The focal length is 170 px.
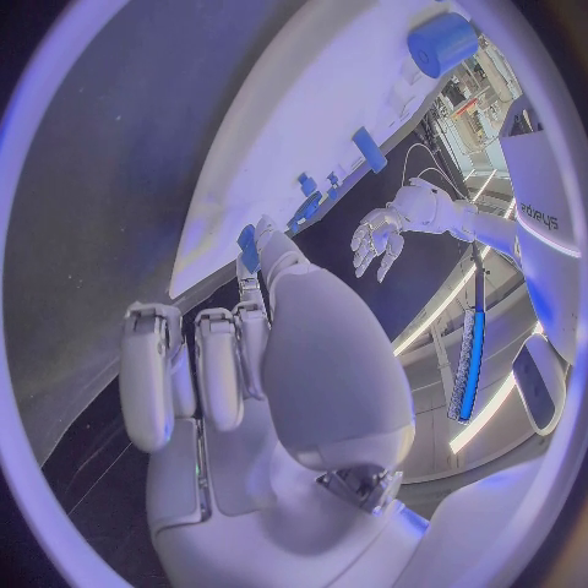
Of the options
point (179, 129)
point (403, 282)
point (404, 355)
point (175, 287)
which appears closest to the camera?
point (179, 129)

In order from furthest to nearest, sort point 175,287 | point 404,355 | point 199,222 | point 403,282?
point 404,355 → point 403,282 → point 175,287 → point 199,222

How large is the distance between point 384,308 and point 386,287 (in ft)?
0.504

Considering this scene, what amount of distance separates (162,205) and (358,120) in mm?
144

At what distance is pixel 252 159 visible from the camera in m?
0.069

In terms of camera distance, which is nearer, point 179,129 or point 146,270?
point 179,129

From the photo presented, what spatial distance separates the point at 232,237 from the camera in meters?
0.157

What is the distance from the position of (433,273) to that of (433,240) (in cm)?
24.0

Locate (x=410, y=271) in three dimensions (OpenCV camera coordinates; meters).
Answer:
(1.021, -0.145, 1.150)

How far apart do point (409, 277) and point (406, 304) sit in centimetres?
20.2

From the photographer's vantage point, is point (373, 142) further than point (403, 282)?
No

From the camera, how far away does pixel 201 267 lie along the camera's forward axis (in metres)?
0.159

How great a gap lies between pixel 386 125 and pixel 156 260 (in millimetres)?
305

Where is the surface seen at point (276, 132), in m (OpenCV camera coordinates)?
(-0.005, -0.058, 0.062)

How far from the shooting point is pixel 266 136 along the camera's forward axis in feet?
0.198

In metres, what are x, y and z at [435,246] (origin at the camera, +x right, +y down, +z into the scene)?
(1.243, -0.313, 1.047)

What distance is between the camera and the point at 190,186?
7.2 centimetres

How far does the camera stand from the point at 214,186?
0.245 ft

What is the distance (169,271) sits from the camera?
11.7cm

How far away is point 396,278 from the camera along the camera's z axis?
1.189m

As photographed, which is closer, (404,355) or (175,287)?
(175,287)

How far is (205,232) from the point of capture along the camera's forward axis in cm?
11.0

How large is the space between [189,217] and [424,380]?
357.1 centimetres
